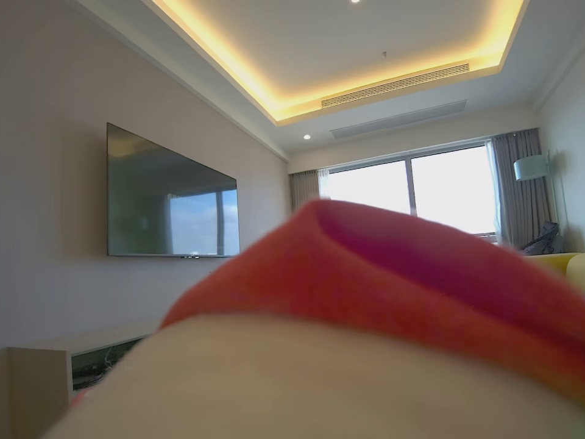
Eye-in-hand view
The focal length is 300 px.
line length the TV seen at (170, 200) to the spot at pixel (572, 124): 3.15 m
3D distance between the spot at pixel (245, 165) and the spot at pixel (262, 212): 0.53 m
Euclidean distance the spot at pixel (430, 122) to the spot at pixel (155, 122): 2.80 m
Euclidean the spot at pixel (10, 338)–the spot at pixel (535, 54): 3.75 m
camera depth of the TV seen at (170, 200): 2.03 m
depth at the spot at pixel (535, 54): 2.28 m
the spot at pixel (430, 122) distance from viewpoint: 3.32 m
